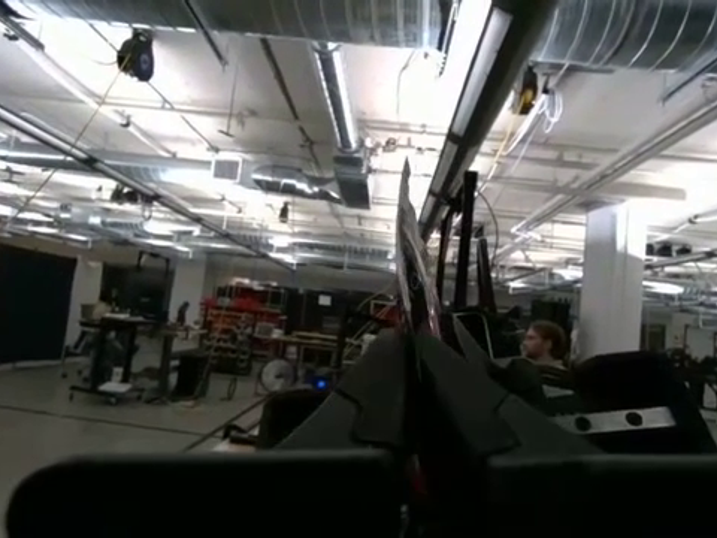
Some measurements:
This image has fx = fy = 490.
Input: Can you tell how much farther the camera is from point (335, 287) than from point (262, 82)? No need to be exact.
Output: About 2.0 metres.
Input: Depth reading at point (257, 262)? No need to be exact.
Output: About 6.0 metres.
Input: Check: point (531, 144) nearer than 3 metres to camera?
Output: No.
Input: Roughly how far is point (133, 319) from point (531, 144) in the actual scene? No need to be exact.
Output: About 4.5 metres.
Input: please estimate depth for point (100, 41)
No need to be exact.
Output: About 3.5 metres.
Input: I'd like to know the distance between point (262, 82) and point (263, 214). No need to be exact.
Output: About 2.1 metres.
